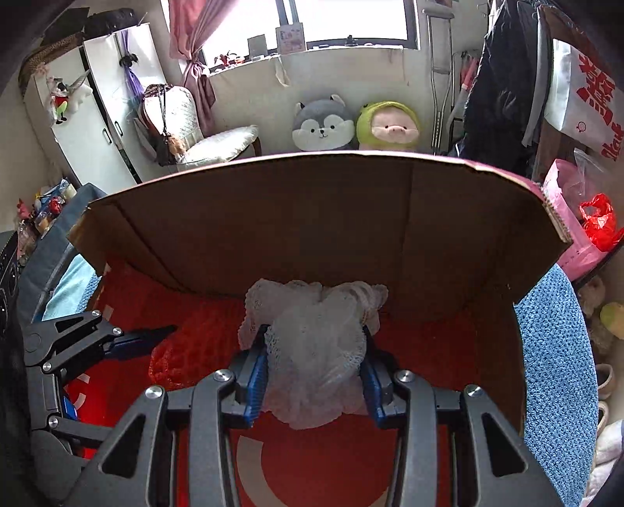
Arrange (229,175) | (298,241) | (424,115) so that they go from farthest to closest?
(424,115) → (298,241) → (229,175)

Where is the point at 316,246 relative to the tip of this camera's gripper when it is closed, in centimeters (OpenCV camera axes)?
(0.1, -5.0, 0.3)

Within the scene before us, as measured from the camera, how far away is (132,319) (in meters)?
0.200

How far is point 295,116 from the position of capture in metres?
1.376

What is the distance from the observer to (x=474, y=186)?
81 millimetres

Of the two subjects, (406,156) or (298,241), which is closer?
(406,156)

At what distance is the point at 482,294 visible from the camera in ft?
0.433

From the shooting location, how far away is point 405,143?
120.2cm

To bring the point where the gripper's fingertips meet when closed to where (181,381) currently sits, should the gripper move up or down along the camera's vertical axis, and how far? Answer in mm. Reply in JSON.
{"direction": "down", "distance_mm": 25}

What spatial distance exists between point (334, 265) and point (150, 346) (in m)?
0.135

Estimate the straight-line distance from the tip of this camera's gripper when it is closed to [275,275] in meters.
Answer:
0.056

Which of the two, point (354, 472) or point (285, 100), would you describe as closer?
point (354, 472)

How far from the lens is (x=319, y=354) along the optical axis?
0.097 metres

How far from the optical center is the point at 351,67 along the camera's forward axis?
105.8 cm

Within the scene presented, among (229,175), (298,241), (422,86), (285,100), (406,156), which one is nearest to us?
(406,156)

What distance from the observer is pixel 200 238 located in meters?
0.146

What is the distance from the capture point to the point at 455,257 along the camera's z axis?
0.118 m

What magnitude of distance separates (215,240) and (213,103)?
6.193 feet

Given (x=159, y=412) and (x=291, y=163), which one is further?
(x=291, y=163)

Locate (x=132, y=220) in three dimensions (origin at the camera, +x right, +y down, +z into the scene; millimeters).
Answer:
(-141, -40, 145)

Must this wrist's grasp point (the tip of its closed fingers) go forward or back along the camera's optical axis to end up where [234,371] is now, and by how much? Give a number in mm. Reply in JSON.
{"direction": "back", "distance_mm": 49}

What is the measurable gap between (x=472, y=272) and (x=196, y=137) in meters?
1.868

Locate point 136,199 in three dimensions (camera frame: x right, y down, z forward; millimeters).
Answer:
(-118, -48, 124)

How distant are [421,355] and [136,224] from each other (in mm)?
244

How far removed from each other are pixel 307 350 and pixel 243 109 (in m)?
1.852

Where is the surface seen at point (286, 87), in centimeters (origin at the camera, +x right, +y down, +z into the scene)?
(-17.2, -121.8, 123.9)

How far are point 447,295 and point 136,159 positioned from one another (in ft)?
5.939
